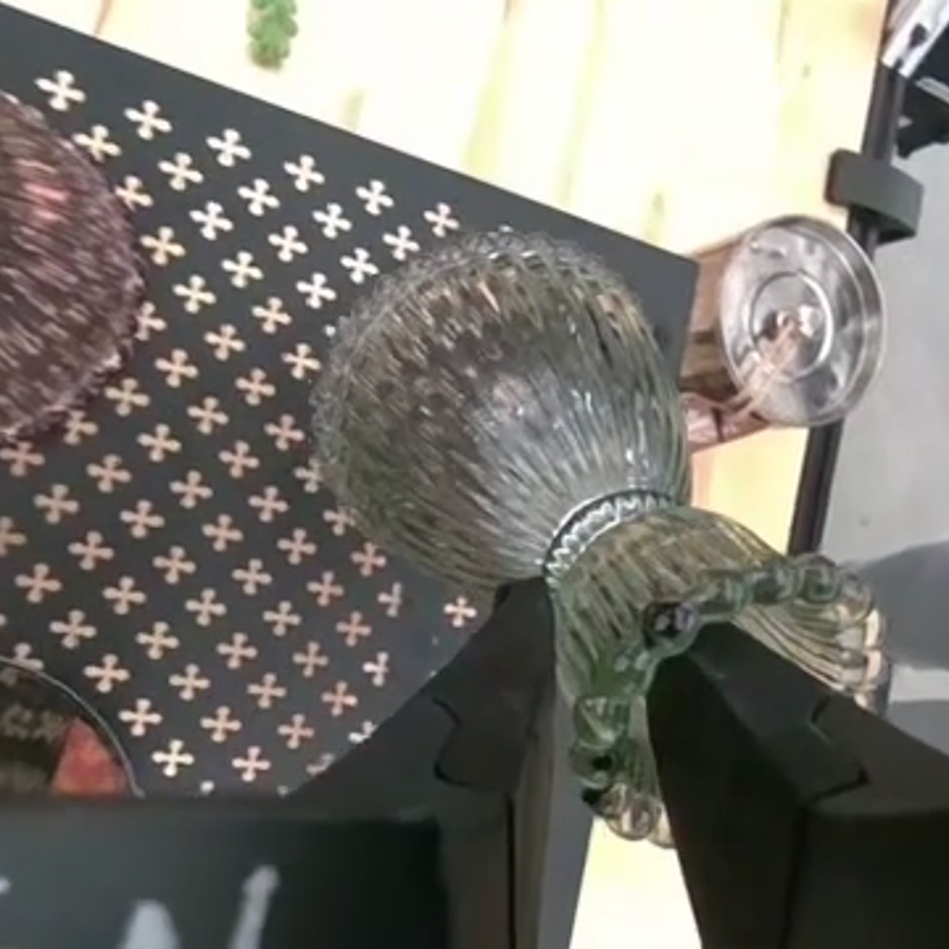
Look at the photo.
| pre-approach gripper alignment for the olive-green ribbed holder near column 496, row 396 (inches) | 1 left and 1 up |
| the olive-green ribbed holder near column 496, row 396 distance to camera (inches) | 5 |
